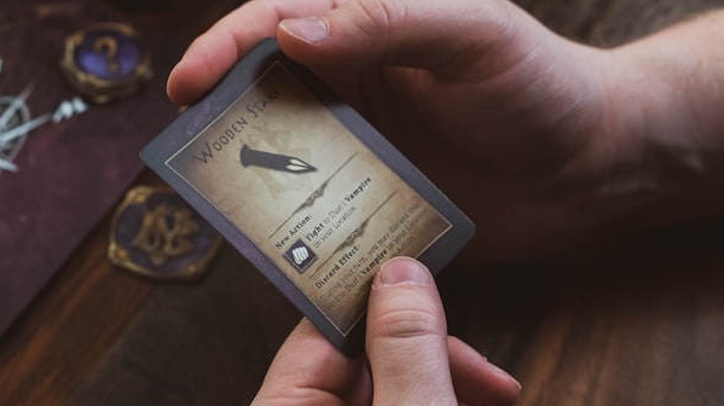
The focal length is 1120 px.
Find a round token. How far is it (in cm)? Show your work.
Position in the image: (161, 236)
Edges: (115, 215), (213, 257)
Span in the image = sqrt((213 - 115)^2 + (257 - 215)^2) = 107 px
Actual span ≈ 3.1 cm
Depth = focal length * actual span / span in the image = 1120 * 3.1 / 107 = 32.4 cm
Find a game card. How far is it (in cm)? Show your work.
Position in the image: (306, 189)
Edges: (197, 104), (436, 271)
Span in the image = sqrt((436 - 197)^2 + (271 - 104)^2) = 292 px
Actual span ≈ 7.3 cm
Depth = focal length * actual span / span in the image = 1120 * 7.3 / 292 = 28.0 cm
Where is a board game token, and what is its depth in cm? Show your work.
Position in the image: (106, 62)
Edges: (61, 62), (151, 62)
Span in the image = 151 - 61 = 90 px
Actual span ≈ 2.8 cm
Depth = focal length * actual span / span in the image = 1120 * 2.8 / 90 = 34.8 cm
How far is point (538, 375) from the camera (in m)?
0.317
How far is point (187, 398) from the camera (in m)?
0.309
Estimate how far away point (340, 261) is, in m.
0.276
